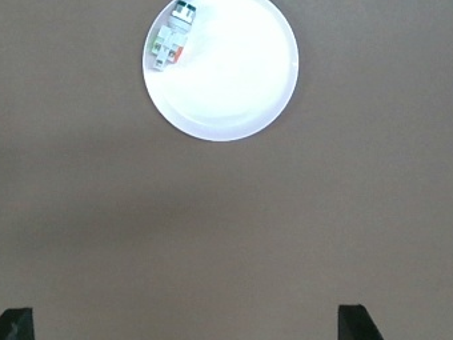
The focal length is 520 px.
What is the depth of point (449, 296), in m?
0.662
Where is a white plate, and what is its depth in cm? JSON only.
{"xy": [231, 83], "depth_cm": 62.5}
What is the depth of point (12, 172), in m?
0.650
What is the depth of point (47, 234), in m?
0.661
